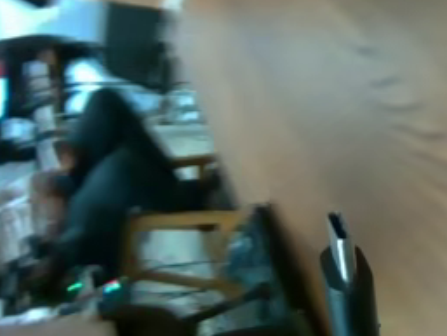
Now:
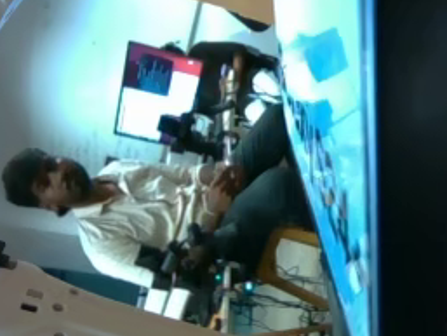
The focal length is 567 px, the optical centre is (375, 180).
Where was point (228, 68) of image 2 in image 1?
[36, 63]
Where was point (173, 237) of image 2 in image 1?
[12, 256]
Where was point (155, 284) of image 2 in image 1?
[5, 312]
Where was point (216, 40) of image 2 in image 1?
[16, 36]
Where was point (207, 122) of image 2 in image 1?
[27, 125]
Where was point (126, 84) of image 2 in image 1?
out of view
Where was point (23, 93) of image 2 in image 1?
out of view
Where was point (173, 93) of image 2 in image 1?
out of view
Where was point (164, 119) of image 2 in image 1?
out of view
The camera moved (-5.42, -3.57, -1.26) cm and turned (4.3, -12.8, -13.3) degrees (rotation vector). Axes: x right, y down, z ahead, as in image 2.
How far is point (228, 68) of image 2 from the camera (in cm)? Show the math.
Same point in image 1: (36, 63)
Lens distortion: small
Without the rotation = (36, 63) rotated by (-4.3, 12.8, 13.3) degrees = (219, 62)
Disparity in x = 219 − 228 = -9 px, too small to triangulate
Depth by eye ≈ 329.6 cm
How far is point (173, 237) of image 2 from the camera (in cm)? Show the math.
Same point in image 1: (12, 256)
Lens distortion: too large to triangulate
Depth by eye ≈ 186.5 cm
